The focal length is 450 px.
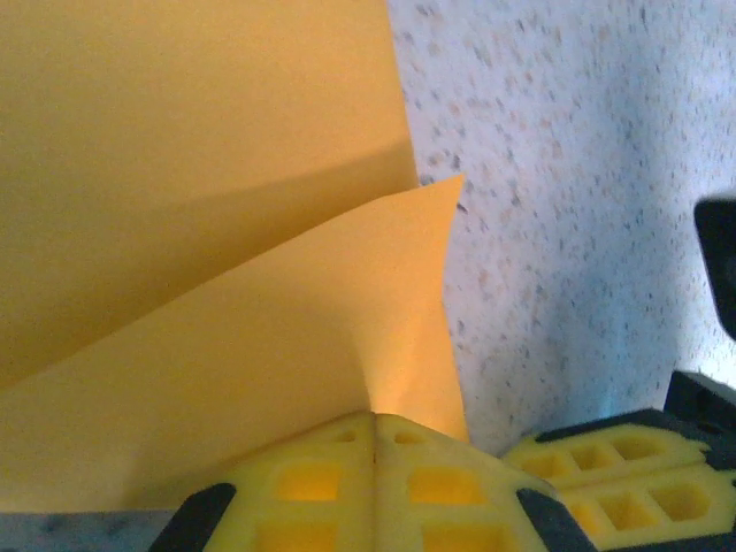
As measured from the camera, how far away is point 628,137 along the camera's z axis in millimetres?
149

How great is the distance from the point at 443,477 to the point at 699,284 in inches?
7.85

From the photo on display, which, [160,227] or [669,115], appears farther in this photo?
[669,115]

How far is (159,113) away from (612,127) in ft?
0.444

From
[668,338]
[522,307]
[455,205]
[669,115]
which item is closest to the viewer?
[455,205]

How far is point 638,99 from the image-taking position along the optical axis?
150 mm

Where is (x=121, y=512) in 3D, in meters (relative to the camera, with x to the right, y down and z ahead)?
(-0.038, 0.036, 0.068)

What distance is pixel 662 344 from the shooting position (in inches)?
7.44

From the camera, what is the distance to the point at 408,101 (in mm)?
91

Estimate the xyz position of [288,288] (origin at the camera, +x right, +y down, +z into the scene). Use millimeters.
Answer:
(-13, 2, 75)

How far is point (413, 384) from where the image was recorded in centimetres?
9.9

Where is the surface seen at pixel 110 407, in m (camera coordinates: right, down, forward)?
(-0.035, 0.018, 0.061)

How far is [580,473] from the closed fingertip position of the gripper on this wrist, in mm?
55

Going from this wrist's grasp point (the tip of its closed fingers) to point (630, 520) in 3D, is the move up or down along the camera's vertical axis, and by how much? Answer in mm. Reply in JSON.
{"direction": "down", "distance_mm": 19}

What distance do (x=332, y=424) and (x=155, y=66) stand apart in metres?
0.066

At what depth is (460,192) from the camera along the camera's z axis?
0.339 feet

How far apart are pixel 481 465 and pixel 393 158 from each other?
0.192 ft

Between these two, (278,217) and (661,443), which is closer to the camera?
(278,217)

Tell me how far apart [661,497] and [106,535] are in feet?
0.359

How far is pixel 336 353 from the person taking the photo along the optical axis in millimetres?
83

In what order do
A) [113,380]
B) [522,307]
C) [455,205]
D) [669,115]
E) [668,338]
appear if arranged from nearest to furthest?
[113,380] → [455,205] → [522,307] → [669,115] → [668,338]

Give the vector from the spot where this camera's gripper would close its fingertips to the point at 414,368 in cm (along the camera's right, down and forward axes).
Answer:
(0.9, -1.4, 0.6)

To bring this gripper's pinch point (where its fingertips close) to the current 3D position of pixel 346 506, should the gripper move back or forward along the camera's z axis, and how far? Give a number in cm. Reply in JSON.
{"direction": "back", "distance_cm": 3.3}

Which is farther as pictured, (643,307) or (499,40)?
(643,307)

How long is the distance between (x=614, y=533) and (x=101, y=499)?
0.309 feet

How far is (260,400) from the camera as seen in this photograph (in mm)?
75

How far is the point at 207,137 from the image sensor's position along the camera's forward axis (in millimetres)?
69
